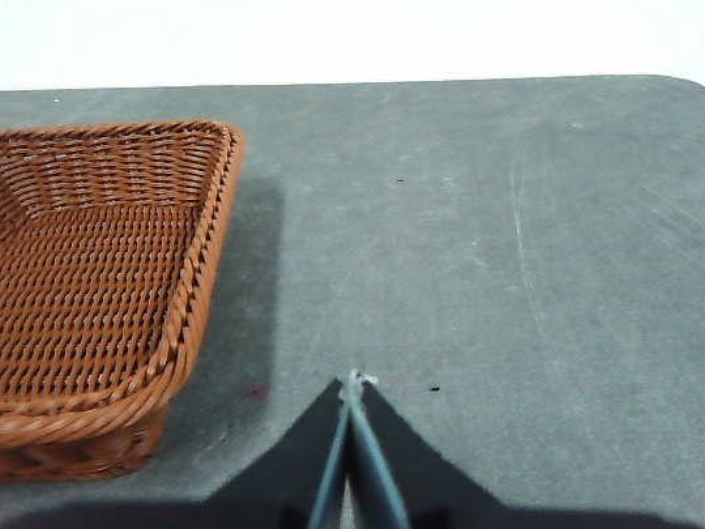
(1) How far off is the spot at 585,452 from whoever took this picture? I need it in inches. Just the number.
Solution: 10.2
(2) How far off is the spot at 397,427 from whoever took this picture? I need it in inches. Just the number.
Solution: 4.0
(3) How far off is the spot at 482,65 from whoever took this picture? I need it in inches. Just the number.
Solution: 27.9
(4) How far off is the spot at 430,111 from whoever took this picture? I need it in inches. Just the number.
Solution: 24.7
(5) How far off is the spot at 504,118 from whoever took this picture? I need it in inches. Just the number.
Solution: 23.9
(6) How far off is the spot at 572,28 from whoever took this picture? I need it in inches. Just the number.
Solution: 27.0
